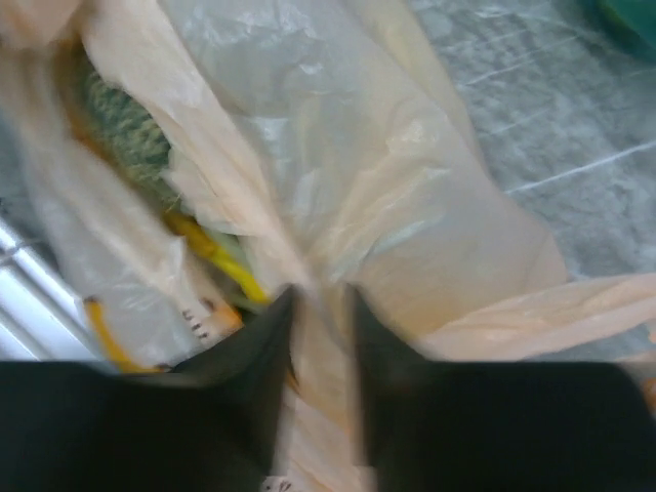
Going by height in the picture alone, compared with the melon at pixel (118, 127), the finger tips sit lower.
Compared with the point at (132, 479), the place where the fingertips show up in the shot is higher.
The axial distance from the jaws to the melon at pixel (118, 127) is 0.058 metres.
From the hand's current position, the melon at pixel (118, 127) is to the left.
